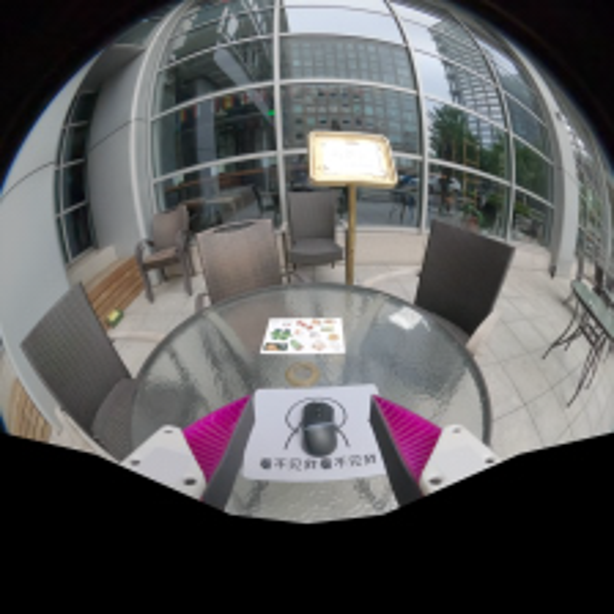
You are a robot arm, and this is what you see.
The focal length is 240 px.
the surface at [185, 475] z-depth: 6 cm.
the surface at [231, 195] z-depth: 288 cm.
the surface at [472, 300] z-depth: 105 cm.
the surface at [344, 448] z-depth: 37 cm.
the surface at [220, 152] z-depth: 251 cm.
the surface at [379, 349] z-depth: 59 cm.
